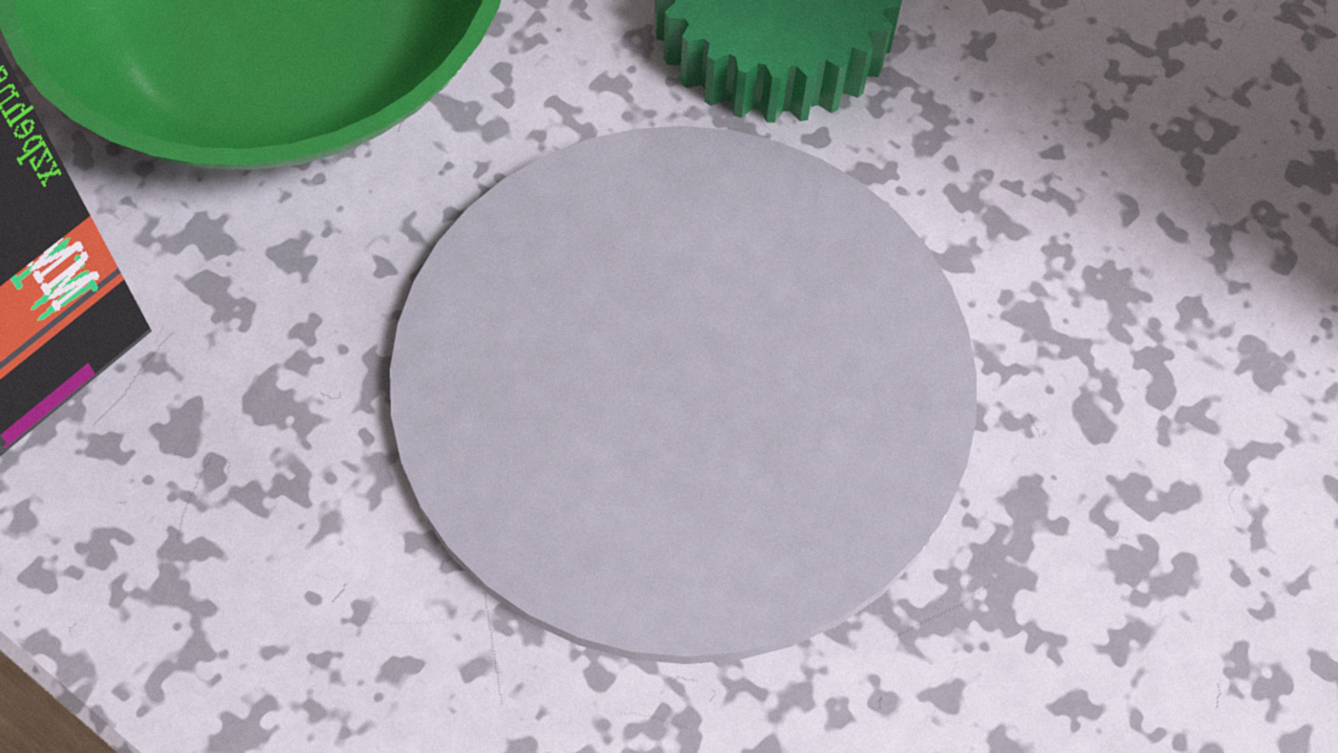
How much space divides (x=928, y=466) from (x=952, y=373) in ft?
0.056

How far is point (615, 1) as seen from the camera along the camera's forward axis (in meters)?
0.313

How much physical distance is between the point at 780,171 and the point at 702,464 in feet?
0.183

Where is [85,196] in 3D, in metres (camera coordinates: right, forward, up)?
(-0.099, 0.292, 0.030)

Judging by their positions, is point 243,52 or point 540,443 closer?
point 540,443

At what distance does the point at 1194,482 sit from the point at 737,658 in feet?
0.259

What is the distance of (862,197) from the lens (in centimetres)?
29.1

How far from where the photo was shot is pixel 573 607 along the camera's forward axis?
0.849ft

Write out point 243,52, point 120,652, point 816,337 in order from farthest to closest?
point 243,52 → point 816,337 → point 120,652

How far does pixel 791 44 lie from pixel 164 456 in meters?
0.123

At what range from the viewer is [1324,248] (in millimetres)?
294

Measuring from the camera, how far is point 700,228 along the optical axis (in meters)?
0.288

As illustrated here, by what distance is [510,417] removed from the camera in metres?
0.272

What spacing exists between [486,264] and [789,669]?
0.270 feet

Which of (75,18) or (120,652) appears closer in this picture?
(120,652)

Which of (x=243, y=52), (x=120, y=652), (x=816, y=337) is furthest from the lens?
(x=243, y=52)

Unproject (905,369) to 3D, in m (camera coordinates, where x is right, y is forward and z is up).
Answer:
(0.038, 0.277, 0.001)

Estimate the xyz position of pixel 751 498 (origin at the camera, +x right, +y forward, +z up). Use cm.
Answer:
(1.3, 26.7, -1.9)

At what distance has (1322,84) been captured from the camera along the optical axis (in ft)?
1.013

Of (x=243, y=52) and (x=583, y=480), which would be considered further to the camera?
(x=243, y=52)

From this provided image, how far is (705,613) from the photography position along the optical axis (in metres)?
0.259

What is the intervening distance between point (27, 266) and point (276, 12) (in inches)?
3.17

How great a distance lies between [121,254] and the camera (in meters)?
0.288
